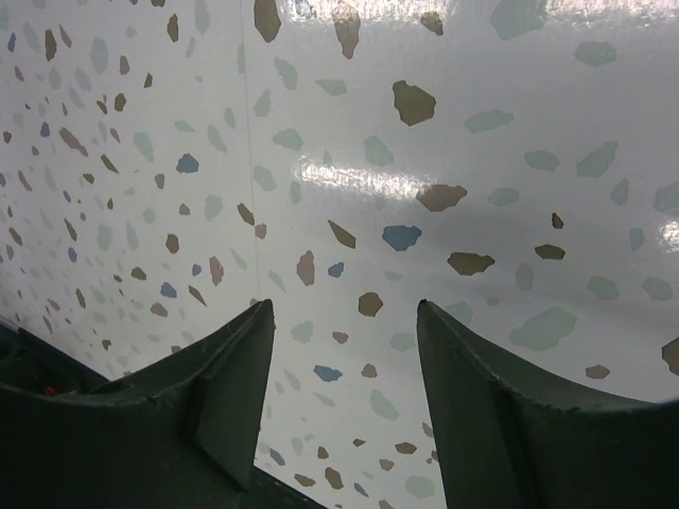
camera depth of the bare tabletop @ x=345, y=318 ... 223 millimetres
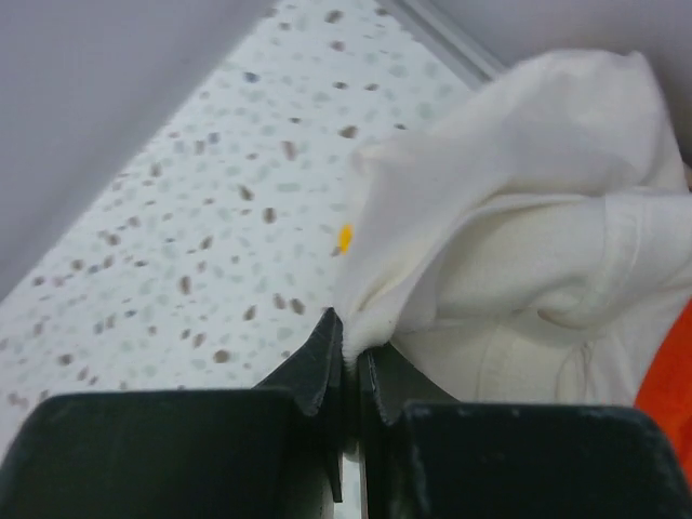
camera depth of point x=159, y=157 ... 563 millimetres
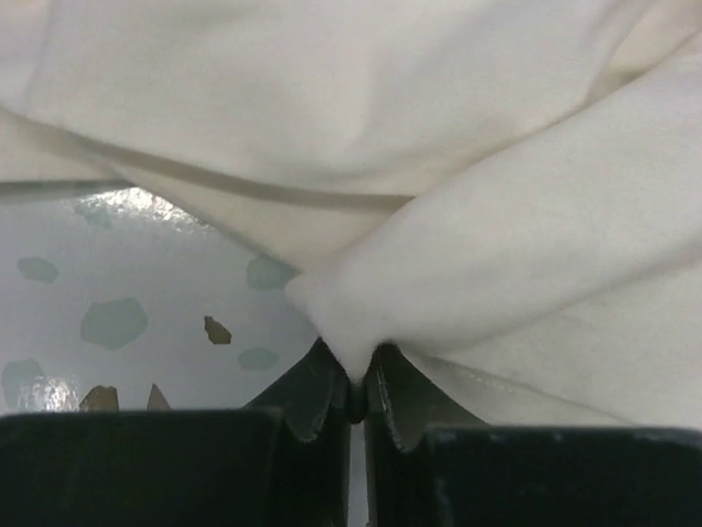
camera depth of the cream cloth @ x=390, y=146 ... 113 millimetres
